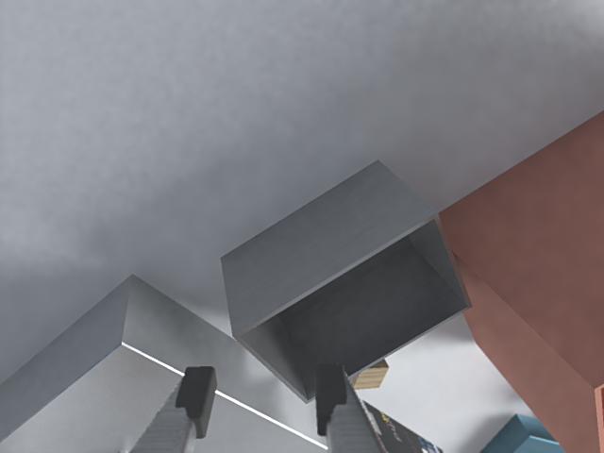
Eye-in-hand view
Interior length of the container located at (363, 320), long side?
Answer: 83 mm.
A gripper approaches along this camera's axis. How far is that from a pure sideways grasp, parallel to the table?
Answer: 55°.
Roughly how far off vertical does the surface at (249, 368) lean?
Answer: 0°.
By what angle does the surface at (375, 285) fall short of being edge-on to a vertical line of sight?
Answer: 0°.
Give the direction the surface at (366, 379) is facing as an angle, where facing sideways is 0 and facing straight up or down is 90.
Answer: 90°.
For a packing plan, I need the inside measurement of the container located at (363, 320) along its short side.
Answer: 56 mm.
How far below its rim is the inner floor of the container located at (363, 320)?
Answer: 48 mm.
